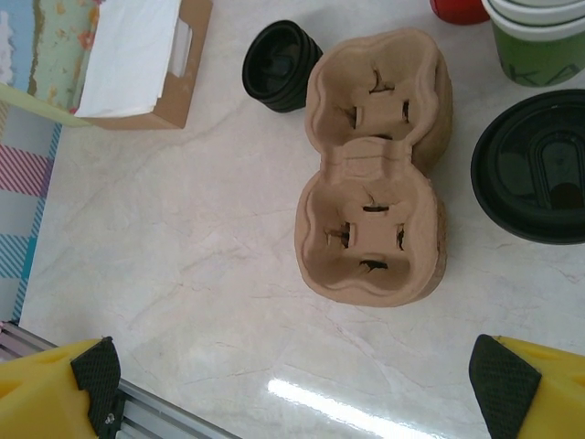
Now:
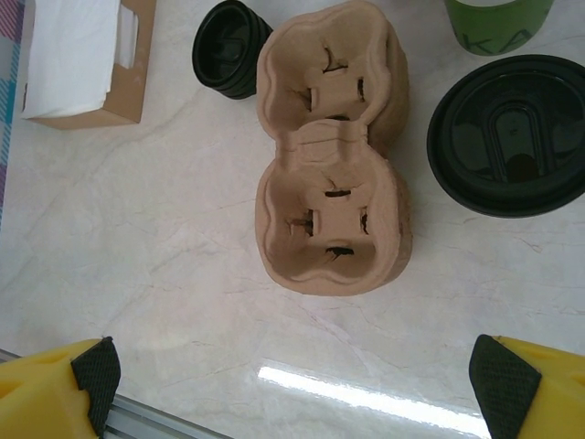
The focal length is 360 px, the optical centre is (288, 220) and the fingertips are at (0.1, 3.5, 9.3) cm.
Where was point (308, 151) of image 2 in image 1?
[352, 166]
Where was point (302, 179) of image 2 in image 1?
[342, 192]
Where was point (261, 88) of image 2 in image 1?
[311, 103]
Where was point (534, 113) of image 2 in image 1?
[581, 145]
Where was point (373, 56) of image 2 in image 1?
[422, 80]
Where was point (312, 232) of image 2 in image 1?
[347, 244]
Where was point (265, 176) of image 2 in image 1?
[308, 187]
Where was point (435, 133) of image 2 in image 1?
[480, 156]
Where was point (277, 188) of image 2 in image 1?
[318, 199]
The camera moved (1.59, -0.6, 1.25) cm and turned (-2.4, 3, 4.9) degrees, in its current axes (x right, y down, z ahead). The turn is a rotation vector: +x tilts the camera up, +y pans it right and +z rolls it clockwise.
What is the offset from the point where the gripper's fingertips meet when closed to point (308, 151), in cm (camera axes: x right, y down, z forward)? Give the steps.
Same point in image 1: (352, 166)
Lens distortion: small
Without the rotation = (352, 166) rotated by (2.4, -3, -4.9) degrees = (328, 146)
Shift in x = 328 - 308 = 20 px
Pixels from centre = 328 - 288 = 40 px
Depth = (focal length * move right - pixels from centre * move ahead) / shift = (360 * 1.59 - 40 * 1.25) / 20 = (572.4 - 50) / 20 = 522.4 / 20 = 26.1 cm
Right of the camera = (x - centre x) * depth / focal length = (308 - 288) * 26.1 / 360 = 1.4 cm
Down from the camera = (y - centre y) * depth / focal length = (151 - 220) * 26.1 / 360 = -5.0 cm
Offset = (right, down, depth) - fingertips = (1.4, -5.0, 26.1) - (0.1, 3.5, 9.3) = (1.3, -8.5, 16.8) cm
Between the fingers? no
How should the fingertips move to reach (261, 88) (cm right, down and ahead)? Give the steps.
Same point in image 1: (311, 103)
Lens distortion: small
Without the rotation = (311, 103) rotated by (2.4, -3, -4.9) degrees = (281, 86)
Shift in x = 281 - 261 = 20 px
Pixels from centre = 281 - 288 = -7 px
Depth = (focal length * move right - pixels from centre * move ahead) / shift = (360 * 1.59 - (-7) * 1.25) / 20 = (572.4 - (-8.75)) / 20 = 581.15 / 20 = 29.1 cm
Right of the camera = (x - centre x) * depth / focal length = (261 - 288) * 29.1 / 360 = -2.2 cm
Down from the camera = (y - centre y) * depth / focal length = (88 - 220) * 29.1 / 360 = -10.7 cm
Offset = (right, down, depth) - fingertips = (-2.2, -10.7, 29.1) - (0.1, 3.5, 9.3) = (-2.3, -14.2, 19.8) cm
Between the fingers? no
